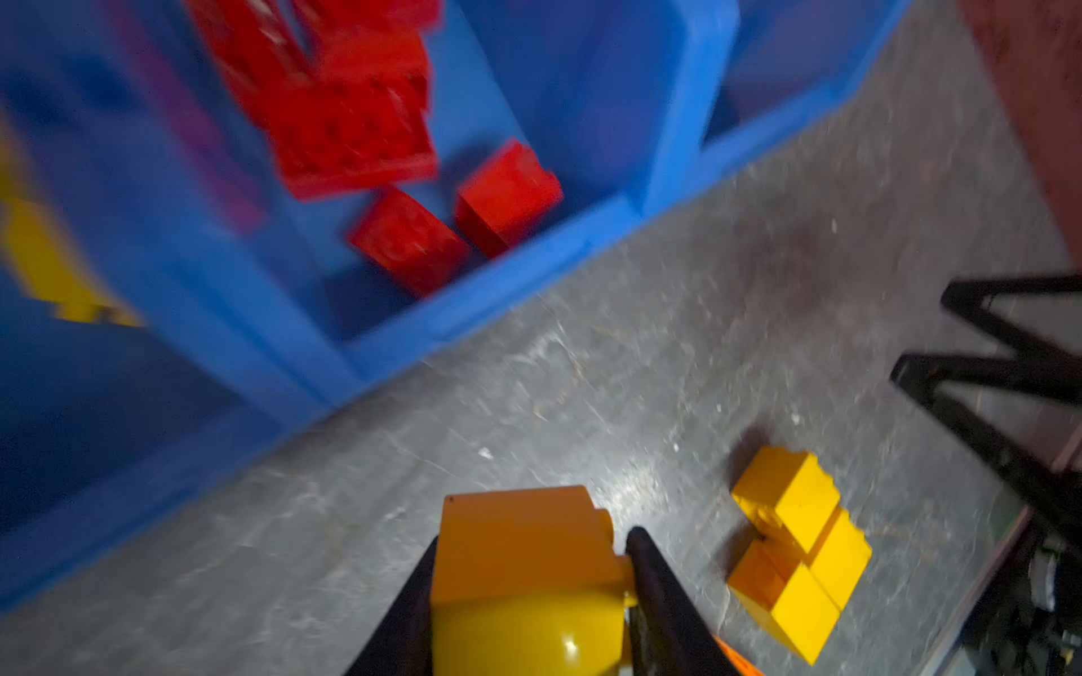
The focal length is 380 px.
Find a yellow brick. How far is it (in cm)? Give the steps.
Position in the image: (786, 496)
Opposite edges: (764, 535), (810, 453)
Apparent size = √((810 − 764)² + (535 − 453)²) = 94 px
Real size ≈ 5.4 cm
Depth = focal length × real size / apparent size = 380 × 5.4 / 94 = 21.8 cm
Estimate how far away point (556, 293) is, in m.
0.213
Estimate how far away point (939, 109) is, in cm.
33.5
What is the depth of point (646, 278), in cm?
23.1
